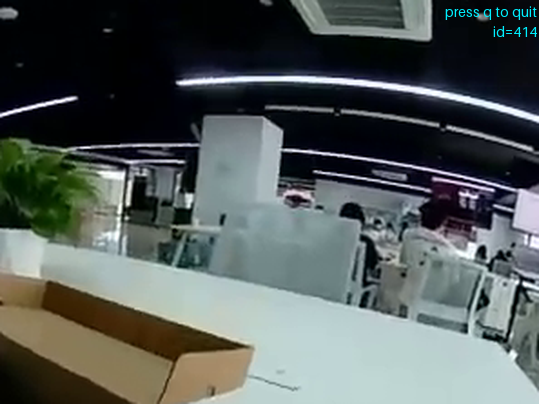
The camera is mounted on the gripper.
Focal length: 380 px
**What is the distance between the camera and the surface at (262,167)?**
It's about 5.89 m away.

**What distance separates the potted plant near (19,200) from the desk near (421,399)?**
Close to 0.85 m.

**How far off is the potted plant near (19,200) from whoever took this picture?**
0.70 m.

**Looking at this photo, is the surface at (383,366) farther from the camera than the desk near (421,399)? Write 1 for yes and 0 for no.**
1

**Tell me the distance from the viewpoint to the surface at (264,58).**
About 3.73 m from the camera.

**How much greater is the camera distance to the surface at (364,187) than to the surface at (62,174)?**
The gap is 4.81 m.

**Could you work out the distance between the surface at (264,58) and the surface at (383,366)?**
About 3.60 m apart.

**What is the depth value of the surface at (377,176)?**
The camera is 5.55 m from the surface at (377,176).

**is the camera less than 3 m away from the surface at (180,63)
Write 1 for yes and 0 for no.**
0

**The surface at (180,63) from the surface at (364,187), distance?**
About 3.09 m apart.

